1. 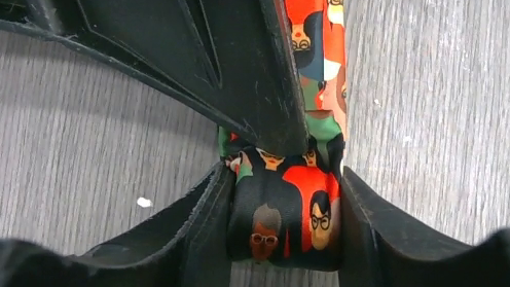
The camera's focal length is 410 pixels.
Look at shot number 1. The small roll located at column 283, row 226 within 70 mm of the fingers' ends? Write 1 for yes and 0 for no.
1
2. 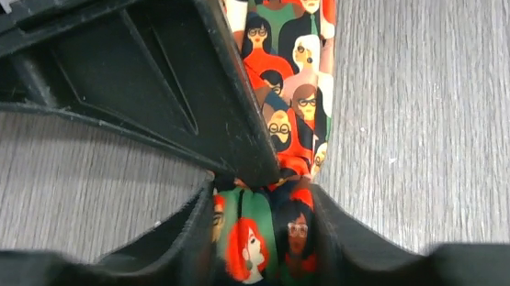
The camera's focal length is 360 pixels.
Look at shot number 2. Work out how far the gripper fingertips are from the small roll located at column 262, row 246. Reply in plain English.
Straight-line range from the fingertips to the small roll located at column 262, row 246: 35 mm.
